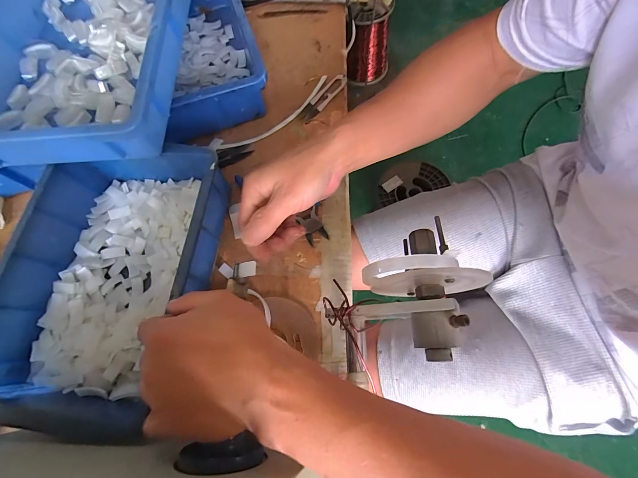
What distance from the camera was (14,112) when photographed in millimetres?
371

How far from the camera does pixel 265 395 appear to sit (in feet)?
0.591

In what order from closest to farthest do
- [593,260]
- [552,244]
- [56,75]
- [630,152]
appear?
[630,152]
[593,260]
[552,244]
[56,75]

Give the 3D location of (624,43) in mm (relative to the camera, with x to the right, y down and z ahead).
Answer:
(221, -141, 220)

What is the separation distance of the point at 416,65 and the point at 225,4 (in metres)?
0.420

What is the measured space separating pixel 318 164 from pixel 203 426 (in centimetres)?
21.7

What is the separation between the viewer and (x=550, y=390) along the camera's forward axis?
0.339m

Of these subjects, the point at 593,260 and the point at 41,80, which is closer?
the point at 593,260

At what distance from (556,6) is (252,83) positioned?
31.1 centimetres

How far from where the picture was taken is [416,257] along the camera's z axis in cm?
25.2

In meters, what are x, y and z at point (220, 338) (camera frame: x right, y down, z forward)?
(-0.064, 0.065, 0.198)

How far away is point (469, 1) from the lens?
154.3 centimetres

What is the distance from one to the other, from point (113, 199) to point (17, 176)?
0.438 ft

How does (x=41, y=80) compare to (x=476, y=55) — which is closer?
(x=476, y=55)

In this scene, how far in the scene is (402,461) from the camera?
15.6 cm

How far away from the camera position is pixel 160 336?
0.205 meters

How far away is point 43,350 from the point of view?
34.5 centimetres

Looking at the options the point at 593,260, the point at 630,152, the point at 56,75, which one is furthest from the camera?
the point at 56,75

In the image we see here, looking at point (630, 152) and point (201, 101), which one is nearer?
point (630, 152)

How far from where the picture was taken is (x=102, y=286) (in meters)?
0.373

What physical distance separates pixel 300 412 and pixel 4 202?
0.541 m

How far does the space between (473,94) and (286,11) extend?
0.390m

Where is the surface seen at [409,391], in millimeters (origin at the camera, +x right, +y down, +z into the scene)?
(120, 200, 400)
